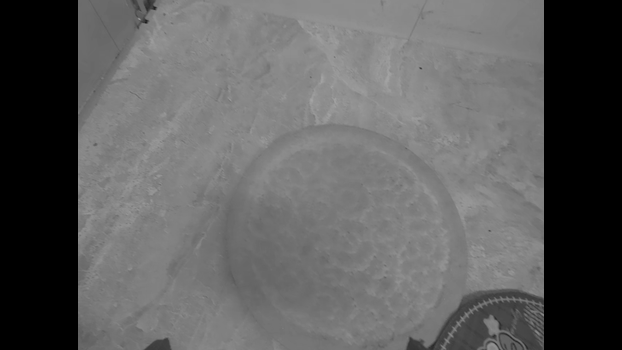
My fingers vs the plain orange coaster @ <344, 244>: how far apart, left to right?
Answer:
Something like 1.8 inches to the right.
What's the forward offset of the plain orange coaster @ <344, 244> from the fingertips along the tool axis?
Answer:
Close to 4.2 inches.
